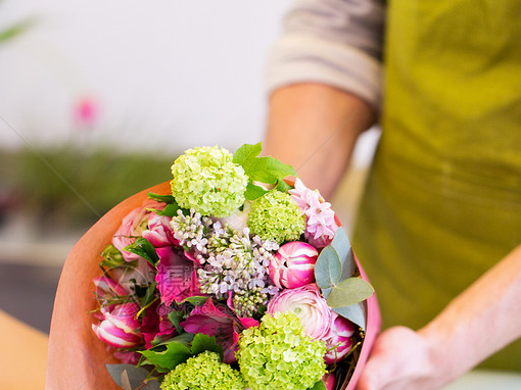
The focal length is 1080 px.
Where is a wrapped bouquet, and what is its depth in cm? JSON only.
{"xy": [171, 353], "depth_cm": 95.4}
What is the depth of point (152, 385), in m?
0.99
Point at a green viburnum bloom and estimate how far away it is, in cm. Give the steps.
Location: (280, 356)
Opposite edges: (240, 336), (321, 377)
Size in pixels = √((321 − 240)² + (377 − 336)²) = 91 px
Physical size ≈ 7.7 cm
Distance from the camera = focal length × physical size ÷ size in pixels = 1080 × 7.7 ÷ 91 = 91.4 cm
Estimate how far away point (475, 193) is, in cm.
140.1
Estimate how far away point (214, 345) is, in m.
0.97
